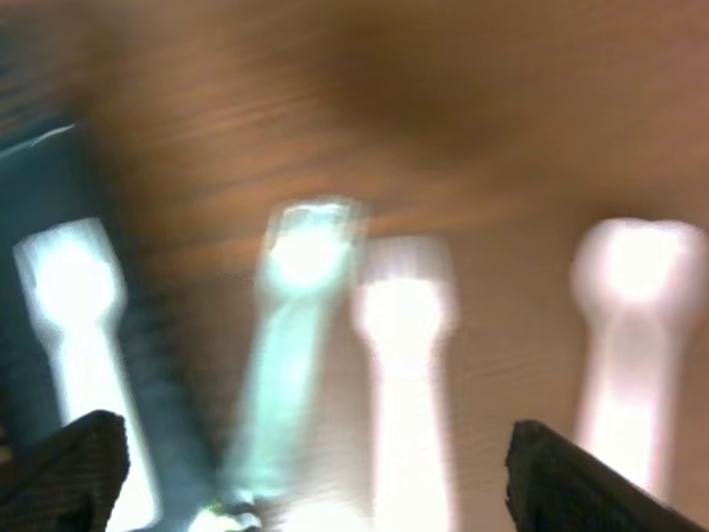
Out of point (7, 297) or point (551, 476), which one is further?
point (7, 297)

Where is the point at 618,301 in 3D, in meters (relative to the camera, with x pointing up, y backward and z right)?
(-0.019, -0.288, 0.141)

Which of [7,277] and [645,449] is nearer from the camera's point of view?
[7,277]

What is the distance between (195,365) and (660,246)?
25.8cm

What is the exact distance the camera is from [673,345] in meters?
0.290

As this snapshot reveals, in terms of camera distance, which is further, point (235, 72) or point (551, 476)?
point (235, 72)

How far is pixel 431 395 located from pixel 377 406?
0.030m

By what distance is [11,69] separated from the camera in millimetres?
267

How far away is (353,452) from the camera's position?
276 millimetres

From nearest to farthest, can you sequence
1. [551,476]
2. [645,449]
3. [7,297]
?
1. [551,476]
2. [7,297]
3. [645,449]

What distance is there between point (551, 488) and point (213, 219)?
0.227 m

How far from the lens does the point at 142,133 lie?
0.893ft

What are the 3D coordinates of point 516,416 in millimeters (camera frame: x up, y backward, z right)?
(-80, -283, 86)

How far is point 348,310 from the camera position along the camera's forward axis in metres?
0.278

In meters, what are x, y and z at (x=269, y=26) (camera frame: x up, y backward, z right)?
(0.130, -0.279, -0.047)

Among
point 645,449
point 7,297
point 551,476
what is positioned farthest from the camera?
point 645,449

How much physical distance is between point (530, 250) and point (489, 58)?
10.6 cm

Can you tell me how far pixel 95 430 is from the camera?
83 millimetres

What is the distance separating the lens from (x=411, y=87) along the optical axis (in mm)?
283

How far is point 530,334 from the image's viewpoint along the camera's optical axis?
28.5 cm

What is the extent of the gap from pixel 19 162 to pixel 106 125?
0.165 ft

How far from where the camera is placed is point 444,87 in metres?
0.285

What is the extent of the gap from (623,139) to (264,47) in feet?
0.660
